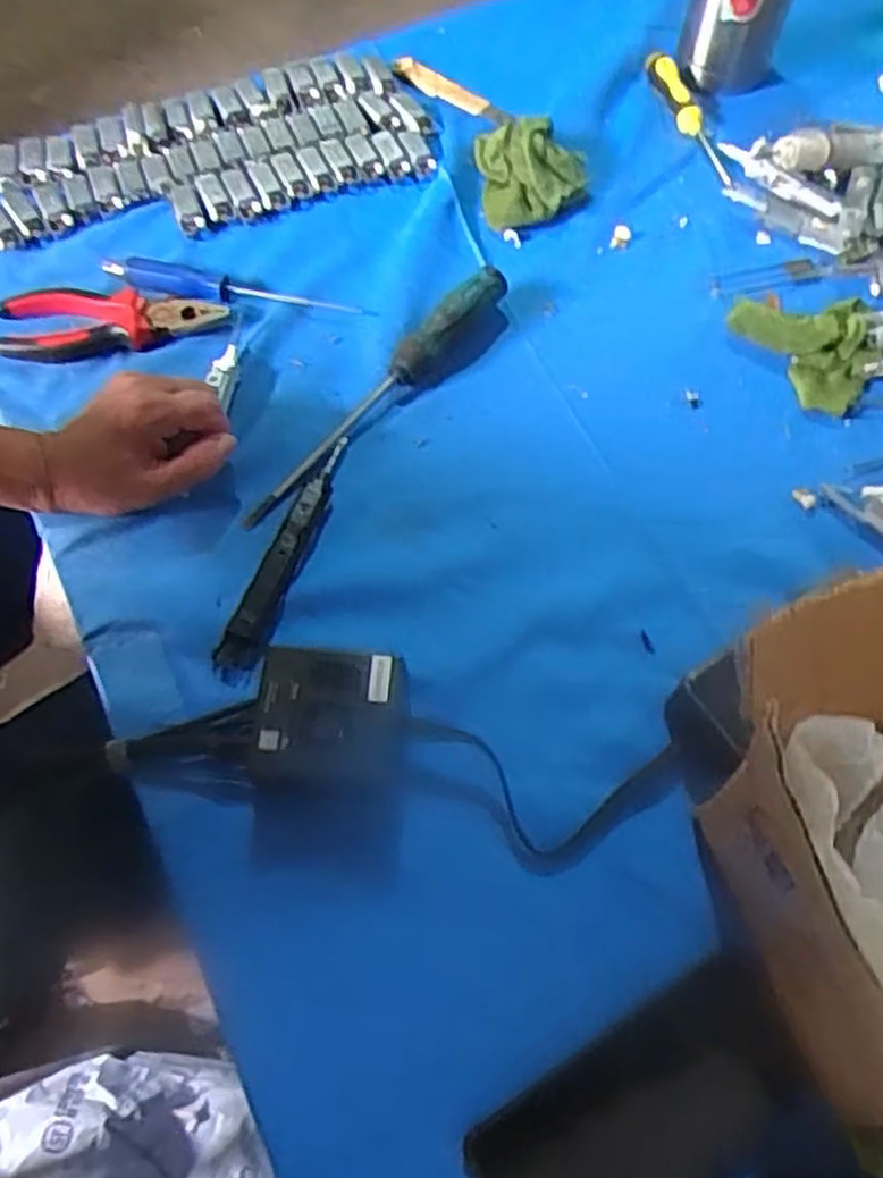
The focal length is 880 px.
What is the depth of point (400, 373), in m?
0.570
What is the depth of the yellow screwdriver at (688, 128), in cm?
70.2
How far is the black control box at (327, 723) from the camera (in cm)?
47.9
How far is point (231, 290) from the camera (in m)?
0.617
